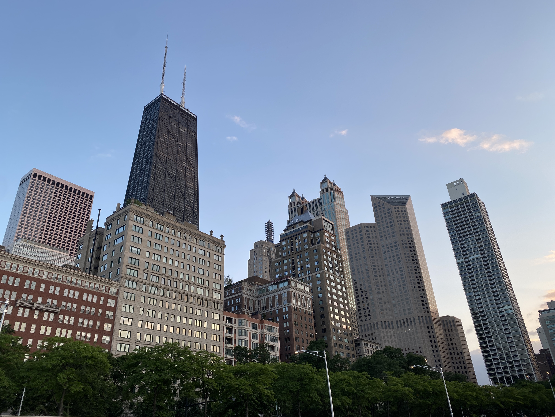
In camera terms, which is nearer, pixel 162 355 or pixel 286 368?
pixel 162 355

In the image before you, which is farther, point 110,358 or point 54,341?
point 110,358

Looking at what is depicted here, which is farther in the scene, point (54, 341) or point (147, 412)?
point (147, 412)

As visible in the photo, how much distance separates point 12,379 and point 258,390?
34.5 metres

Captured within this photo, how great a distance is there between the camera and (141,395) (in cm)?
5878

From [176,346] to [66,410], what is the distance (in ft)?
67.7

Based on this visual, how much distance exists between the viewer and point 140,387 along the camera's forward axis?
59.0 m

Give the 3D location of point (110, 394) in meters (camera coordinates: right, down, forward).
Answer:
(-27.67, 30.86, 70.00)

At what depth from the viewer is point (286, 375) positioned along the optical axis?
72.8 metres

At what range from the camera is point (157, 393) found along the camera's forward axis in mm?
59438

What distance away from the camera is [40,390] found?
53156mm

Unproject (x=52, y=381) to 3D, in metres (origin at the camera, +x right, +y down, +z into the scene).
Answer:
(-28.66, 21.97, 53.72)

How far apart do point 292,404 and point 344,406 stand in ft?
35.8

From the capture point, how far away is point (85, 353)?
5609 centimetres

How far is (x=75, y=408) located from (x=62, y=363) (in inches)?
564

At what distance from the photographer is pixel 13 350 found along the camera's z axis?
6400cm

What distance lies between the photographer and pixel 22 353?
6475 centimetres

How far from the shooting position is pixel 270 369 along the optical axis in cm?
6756

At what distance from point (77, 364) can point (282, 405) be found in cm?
3346

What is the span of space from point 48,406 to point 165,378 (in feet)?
72.4

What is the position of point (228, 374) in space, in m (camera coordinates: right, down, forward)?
(-7.42, 25.08, 63.78)
